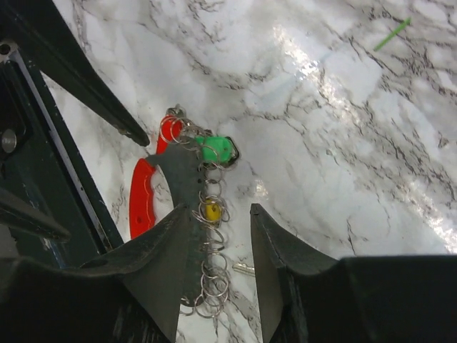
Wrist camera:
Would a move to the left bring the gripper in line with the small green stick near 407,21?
No.

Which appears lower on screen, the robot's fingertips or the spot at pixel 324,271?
The spot at pixel 324,271.

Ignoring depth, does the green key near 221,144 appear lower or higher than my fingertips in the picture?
Higher.

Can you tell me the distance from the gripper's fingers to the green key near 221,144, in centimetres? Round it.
Approximately 10 cm.

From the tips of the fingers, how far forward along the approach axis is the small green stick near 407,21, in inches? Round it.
Approximately 5 in.

